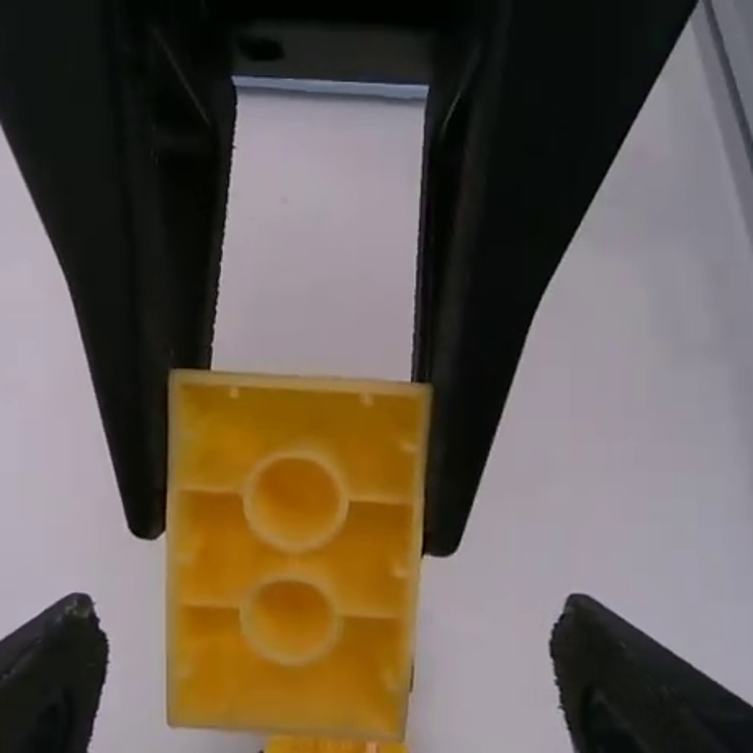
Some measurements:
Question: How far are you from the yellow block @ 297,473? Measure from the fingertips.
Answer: 1.1 inches

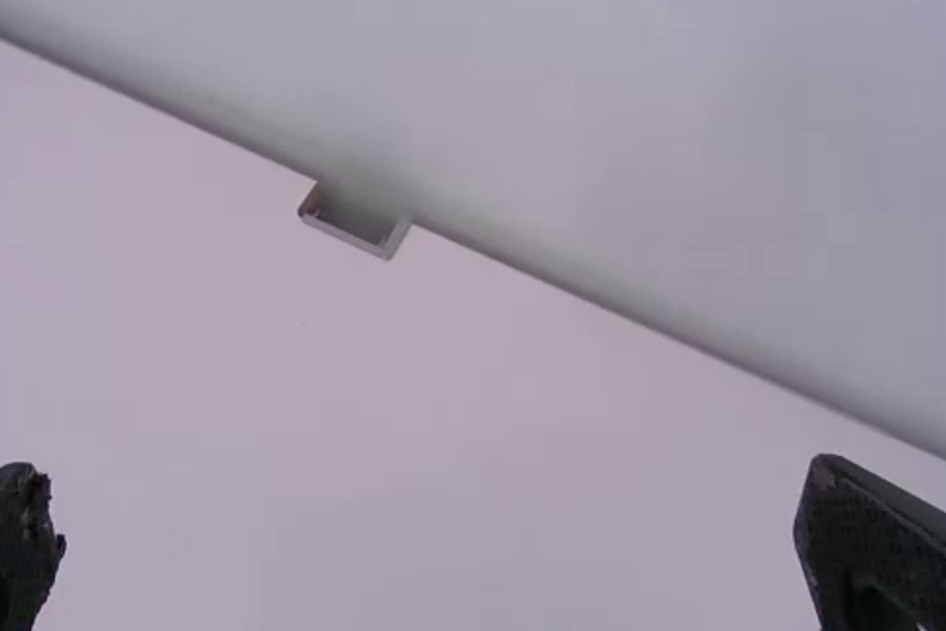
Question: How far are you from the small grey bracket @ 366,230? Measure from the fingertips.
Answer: 15.6 inches

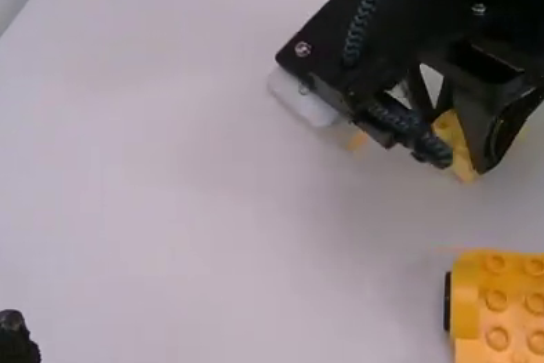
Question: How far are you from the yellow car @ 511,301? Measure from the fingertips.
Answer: 6.7 inches

